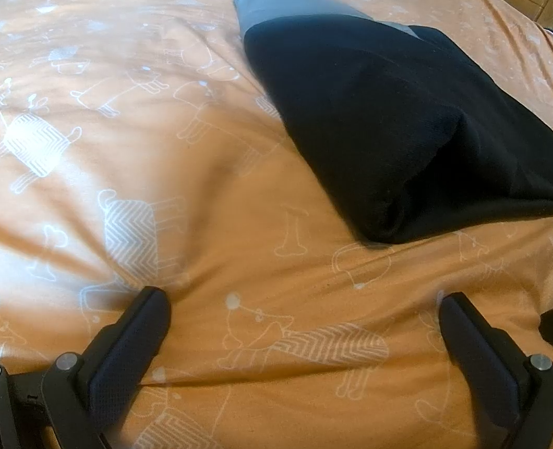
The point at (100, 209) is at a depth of 3.8 inches.
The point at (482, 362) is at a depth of 2.7 inches.
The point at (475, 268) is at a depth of 4.4 inches.
